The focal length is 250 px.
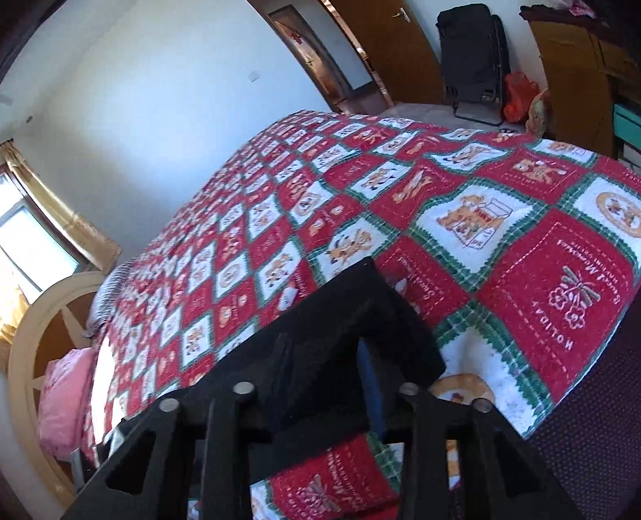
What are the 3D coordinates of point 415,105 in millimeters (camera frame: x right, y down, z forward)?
(984, -1644, 2173)

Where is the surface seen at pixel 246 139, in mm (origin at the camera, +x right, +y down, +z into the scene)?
(-691, -1132, 2103)

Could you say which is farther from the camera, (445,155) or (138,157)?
(138,157)

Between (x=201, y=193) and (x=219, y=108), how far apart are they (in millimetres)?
1180

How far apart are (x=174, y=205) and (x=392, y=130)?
2.315 meters

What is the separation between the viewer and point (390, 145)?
0.414 metres

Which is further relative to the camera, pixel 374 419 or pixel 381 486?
pixel 381 486

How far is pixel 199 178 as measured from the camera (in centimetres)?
212.2

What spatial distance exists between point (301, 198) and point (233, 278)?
0.619ft

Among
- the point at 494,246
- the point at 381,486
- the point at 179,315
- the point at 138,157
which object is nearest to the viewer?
the point at 381,486

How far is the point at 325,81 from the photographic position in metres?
3.202

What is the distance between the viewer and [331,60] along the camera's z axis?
3.036 meters

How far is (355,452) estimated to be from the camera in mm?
111

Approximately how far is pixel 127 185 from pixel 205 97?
1113 millimetres

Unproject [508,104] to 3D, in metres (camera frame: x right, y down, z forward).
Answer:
(1.171, -1.004, 1.027)

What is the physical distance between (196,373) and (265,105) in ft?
7.678

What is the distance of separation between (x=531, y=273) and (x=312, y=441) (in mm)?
166

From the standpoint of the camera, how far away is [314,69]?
10.031 feet

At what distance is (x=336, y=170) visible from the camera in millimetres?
457

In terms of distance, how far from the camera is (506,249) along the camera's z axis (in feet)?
0.403

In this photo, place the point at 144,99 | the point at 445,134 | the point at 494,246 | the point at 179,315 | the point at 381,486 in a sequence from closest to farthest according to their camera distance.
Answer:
the point at 381,486, the point at 494,246, the point at 445,134, the point at 179,315, the point at 144,99

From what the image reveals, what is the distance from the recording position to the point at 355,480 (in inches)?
3.95

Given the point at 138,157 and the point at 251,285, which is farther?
the point at 138,157
